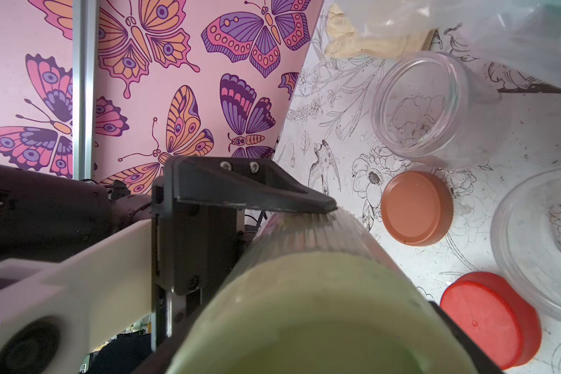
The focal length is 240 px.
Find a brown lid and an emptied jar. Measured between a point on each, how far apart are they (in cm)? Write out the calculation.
Brown lid: at (417, 207), depth: about 27.8 cm
Emptied jar: at (441, 120), depth: about 17.4 cm
Offset in the image plane: about 7.4 cm
Depth offset = 27.8 - 17.4 = 10.4 cm
Distance = sqrt(offset in the image plane^2 + depth offset^2) = sqrt(7.4^2 + 10.4^2) = 12.8 cm
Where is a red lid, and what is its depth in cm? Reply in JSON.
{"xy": [481, 303], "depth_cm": 20.7}
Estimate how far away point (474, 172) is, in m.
0.250
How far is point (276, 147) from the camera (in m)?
0.690
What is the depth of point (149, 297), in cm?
14.0
